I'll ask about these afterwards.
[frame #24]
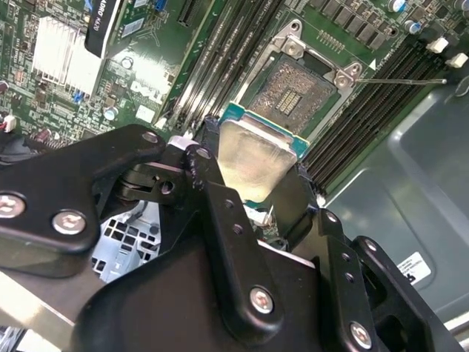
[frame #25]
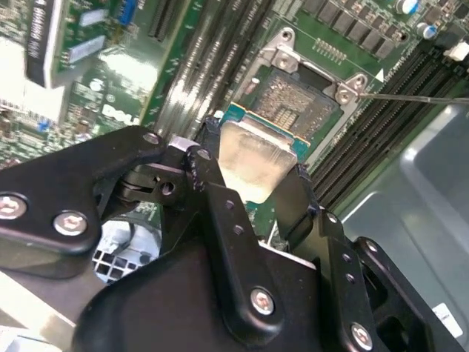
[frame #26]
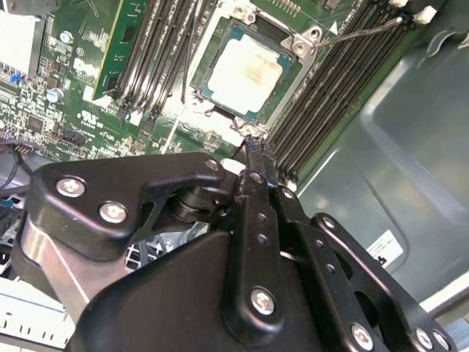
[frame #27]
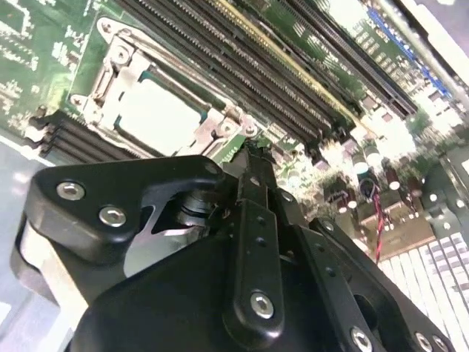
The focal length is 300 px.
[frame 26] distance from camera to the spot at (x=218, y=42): 0.200 metres
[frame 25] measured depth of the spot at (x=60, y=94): 0.185 metres
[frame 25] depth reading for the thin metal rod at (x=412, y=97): 0.181 metres
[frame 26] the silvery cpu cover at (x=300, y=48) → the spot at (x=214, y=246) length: 0.168 metres
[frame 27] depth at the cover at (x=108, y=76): 0.161 metres
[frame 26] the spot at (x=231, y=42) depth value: 0.194 metres
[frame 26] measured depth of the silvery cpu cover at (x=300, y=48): 0.199 metres
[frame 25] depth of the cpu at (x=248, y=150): 0.145 metres
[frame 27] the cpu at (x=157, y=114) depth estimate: 0.171 metres
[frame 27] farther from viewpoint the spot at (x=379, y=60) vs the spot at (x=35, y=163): the spot at (x=35, y=163)
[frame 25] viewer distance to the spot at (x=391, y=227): 0.202 metres
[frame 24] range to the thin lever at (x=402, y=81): 0.218 metres
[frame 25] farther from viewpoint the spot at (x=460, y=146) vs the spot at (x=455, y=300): the spot at (x=460, y=146)
